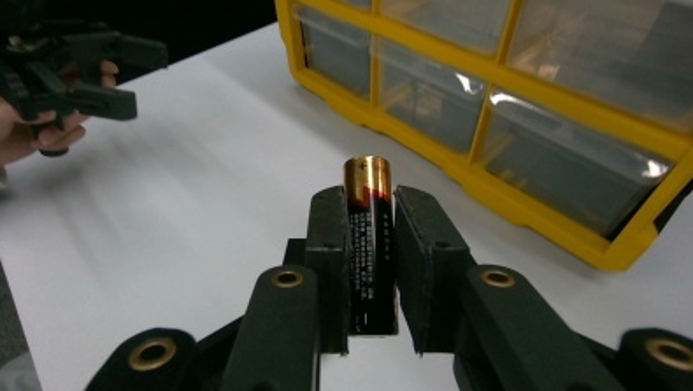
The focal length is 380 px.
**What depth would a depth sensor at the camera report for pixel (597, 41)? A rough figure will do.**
22 centimeters

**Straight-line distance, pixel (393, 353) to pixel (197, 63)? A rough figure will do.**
47 centimeters

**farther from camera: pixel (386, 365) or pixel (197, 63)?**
pixel (197, 63)

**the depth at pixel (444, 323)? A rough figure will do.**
7 centimeters

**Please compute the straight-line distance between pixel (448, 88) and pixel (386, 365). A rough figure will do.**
21 centimeters

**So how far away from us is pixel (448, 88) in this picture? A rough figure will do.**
30 centimeters

